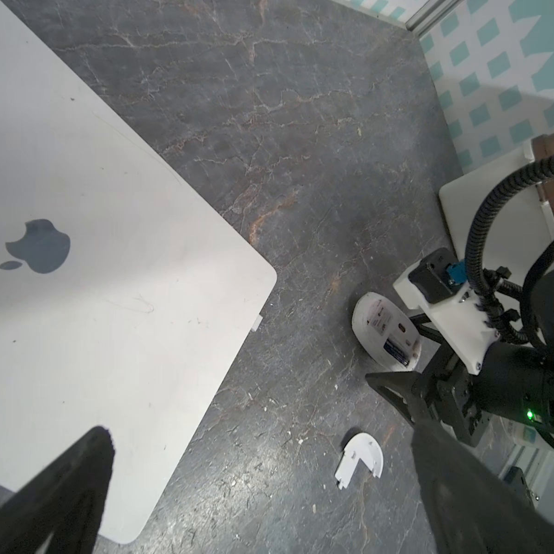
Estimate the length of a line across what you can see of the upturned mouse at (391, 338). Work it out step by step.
Physical span ≈ 9.5 cm
Opposite edges: (356, 303), (416, 363)
Span in pixels = sqrt((416 - 356)^2 + (363 - 303)^2) = 85 px
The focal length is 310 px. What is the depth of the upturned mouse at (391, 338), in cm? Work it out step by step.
Depth = focal length * physical span / span in pixels = 310 * 9.5 / 85 = 34.6 cm
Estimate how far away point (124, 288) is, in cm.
22.1
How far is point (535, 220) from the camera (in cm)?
41.9
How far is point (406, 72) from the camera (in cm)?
55.9
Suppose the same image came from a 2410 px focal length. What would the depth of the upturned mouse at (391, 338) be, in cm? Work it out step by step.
Depth = focal length * physical span / span in pixels = 2410 * 9.5 / 85 = 269.4 cm
